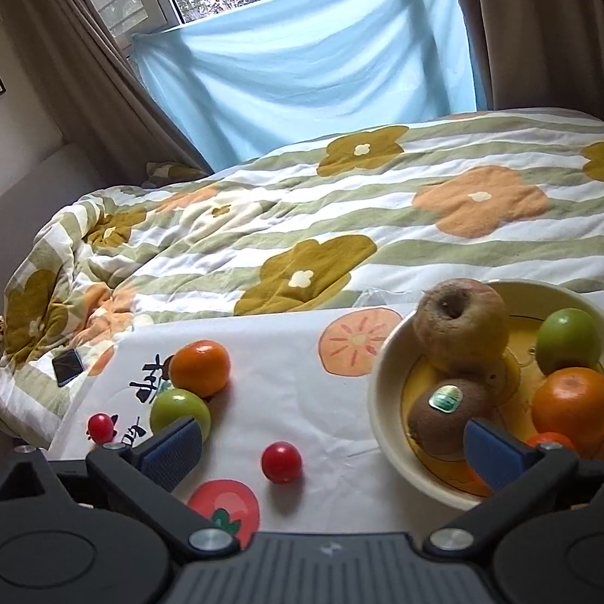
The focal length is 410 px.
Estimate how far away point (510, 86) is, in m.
1.14
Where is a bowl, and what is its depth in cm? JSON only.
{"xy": [527, 300], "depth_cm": 32.2}
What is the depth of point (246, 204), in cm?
112.8
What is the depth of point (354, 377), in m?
0.36
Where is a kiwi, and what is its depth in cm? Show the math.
Pixel: (439, 416)
Endpoints: (425, 453), (470, 378)
Apparent size = √((470 - 425)² + (453 - 378)²) = 87 px
True size ≈ 5.9 cm
Depth = focal length · true size / apparent size = 410 · 5.9 / 87 = 27.8 cm
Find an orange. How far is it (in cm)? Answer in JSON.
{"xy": [201, 366], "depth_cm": 37.0}
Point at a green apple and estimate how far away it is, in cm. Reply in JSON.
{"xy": [173, 404], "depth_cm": 33.3}
